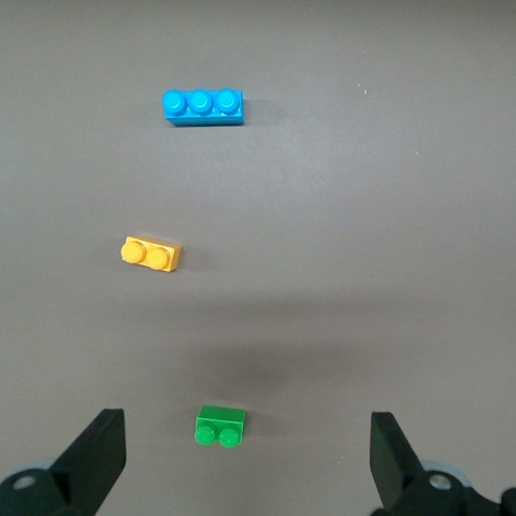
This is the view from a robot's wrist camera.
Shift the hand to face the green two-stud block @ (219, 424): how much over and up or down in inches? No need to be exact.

left 3 and down 7

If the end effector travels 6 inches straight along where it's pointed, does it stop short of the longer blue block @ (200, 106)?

Yes.

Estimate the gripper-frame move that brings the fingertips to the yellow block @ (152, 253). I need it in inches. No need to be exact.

left 6, up 2 and forward 14

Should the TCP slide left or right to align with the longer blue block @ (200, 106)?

left

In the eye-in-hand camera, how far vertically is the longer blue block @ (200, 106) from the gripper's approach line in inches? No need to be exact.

up 9

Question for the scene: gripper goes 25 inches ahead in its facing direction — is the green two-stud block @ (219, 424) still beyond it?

No.

